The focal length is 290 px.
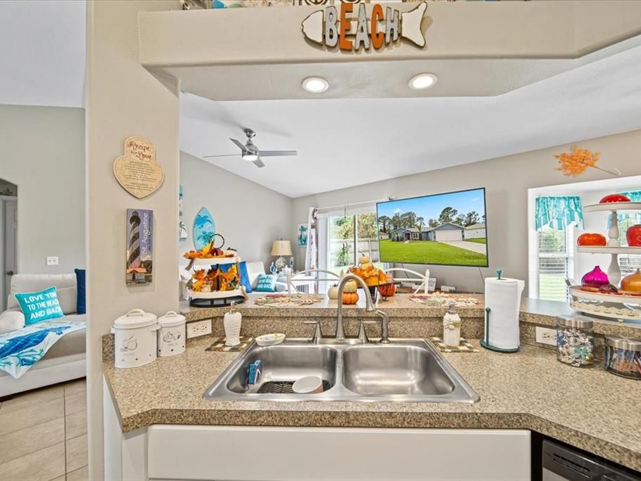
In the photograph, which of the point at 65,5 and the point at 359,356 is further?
the point at 65,5

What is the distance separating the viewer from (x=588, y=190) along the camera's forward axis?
2.72 m

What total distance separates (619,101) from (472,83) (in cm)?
152

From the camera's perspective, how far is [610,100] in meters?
1.96

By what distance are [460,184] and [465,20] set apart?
2537mm

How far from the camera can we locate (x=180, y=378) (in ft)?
3.45

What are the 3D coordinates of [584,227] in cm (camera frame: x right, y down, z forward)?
(264, -13, 275)

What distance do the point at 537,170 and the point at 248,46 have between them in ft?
9.82

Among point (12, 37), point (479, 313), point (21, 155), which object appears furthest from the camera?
point (21, 155)

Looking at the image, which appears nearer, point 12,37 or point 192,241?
point 12,37

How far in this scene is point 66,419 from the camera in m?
2.30

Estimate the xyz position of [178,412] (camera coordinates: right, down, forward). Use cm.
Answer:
(-41, 50, 86)

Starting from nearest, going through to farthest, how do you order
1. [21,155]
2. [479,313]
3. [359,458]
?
[359,458] → [479,313] → [21,155]

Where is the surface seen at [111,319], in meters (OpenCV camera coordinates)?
(-0.89, 0.34, 1.27)

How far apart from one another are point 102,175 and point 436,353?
1.62 m

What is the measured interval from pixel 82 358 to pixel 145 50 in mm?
2928

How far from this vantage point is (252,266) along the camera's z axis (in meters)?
5.41

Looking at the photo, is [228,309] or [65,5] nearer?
[228,309]

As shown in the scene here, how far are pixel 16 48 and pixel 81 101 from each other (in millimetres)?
1122

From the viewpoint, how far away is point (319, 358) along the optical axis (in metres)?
1.37

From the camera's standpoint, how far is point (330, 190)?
530 centimetres

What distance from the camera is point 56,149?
3953 millimetres

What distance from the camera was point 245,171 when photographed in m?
5.31
